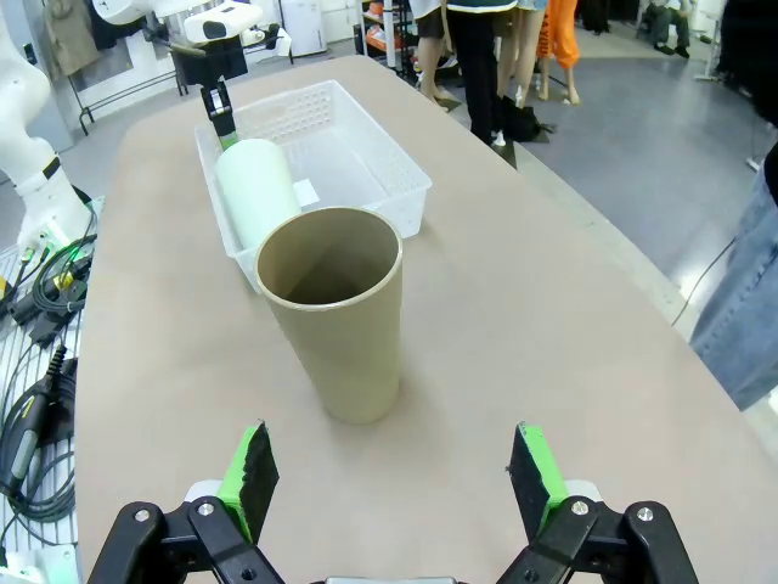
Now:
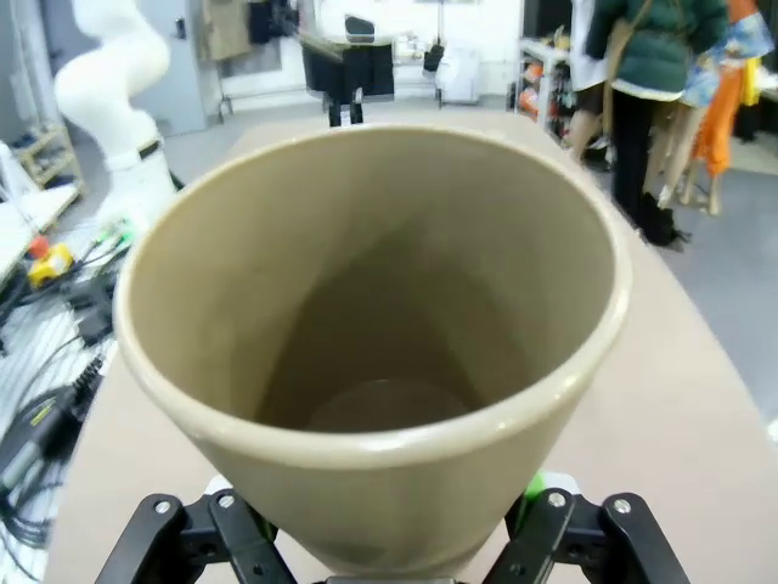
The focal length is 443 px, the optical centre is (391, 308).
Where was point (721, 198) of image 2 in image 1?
[578, 88]
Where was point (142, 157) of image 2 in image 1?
[48, 177]
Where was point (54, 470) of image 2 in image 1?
[51, 451]
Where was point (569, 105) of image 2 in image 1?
[415, 32]
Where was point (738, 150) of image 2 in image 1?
[592, 40]
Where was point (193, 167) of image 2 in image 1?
[73, 183]
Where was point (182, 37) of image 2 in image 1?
[33, 61]
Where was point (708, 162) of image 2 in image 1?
[559, 57]
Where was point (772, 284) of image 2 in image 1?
[642, 153]
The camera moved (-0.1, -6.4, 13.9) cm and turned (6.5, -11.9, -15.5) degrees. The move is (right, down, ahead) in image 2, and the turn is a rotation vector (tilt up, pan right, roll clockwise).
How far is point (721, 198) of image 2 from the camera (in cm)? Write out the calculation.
In image 1: (578, 88)
Lens distortion: too large to triangulate
Depth by eye ≈ 236.1 cm
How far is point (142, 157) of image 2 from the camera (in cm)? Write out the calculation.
In image 1: (48, 177)
Lens distortion: too large to triangulate
Depth by eye ≈ 66.7 cm
